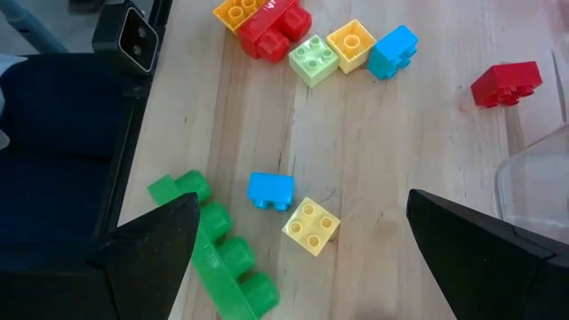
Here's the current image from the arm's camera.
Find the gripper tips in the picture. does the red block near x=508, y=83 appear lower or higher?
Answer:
The red block near x=508, y=83 is higher in the picture.
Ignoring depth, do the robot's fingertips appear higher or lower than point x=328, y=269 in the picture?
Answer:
In the picture, the robot's fingertips appear higher than point x=328, y=269.
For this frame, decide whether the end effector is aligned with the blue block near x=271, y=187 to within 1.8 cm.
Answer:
no
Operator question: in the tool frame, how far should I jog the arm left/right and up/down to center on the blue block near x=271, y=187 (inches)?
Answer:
In the gripper's frame, pointing the fingers straight at the blue block near x=271, y=187 calls for a shift of 0.8 in to the left and 1.5 in down.
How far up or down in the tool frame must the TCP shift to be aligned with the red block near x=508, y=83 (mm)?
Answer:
The TCP, moving up or down in the gripper's own frame to center on the red block near x=508, y=83, needs to go 33 mm up.
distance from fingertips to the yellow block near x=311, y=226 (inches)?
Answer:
Distance is 4.2 in.
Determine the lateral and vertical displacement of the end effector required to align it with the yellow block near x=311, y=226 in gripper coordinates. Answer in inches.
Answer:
You'd move 0.4 in to the right and 2.5 in down.
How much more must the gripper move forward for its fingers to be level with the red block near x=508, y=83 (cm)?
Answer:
12.6 cm more.
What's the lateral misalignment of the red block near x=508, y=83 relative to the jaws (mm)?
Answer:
Just about 158 mm to the right.
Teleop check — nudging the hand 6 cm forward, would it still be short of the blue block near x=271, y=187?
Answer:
yes
